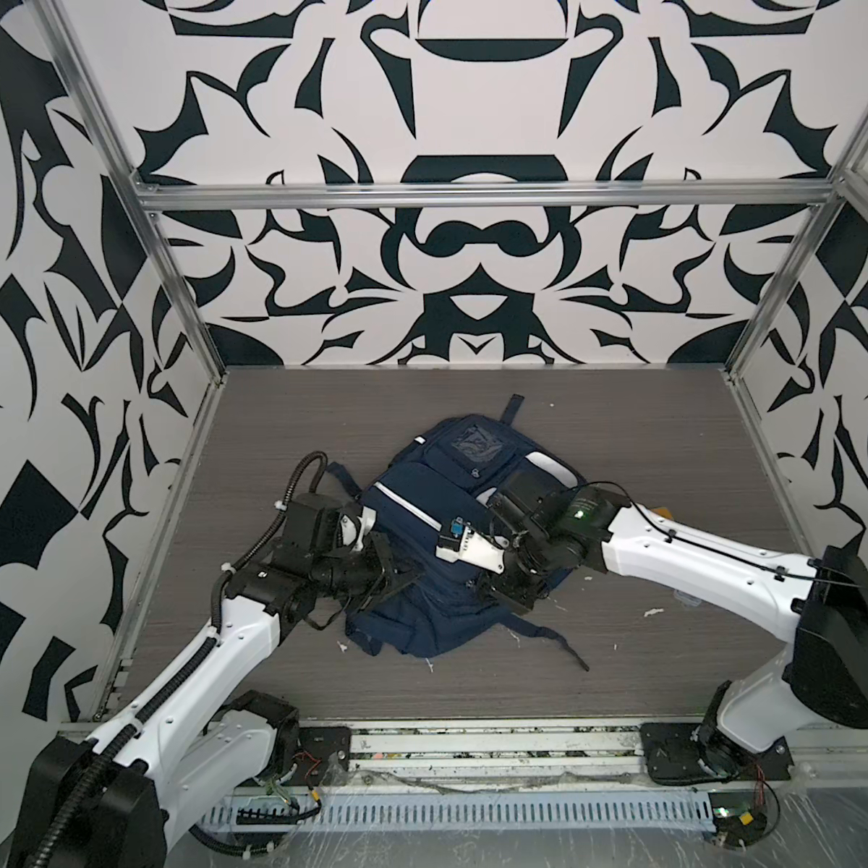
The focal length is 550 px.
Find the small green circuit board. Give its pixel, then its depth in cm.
(739, 819), 71.6 cm
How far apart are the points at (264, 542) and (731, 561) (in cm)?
49.9
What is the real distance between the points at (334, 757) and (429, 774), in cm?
13.1
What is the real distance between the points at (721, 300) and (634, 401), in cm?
27.5
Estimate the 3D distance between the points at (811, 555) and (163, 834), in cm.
105.3
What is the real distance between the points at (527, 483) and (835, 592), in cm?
30.8
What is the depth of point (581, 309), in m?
1.183
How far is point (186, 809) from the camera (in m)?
0.506
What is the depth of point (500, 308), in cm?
117.7
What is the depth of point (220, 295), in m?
1.144
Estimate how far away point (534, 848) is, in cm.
69.1
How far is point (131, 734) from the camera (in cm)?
42.9
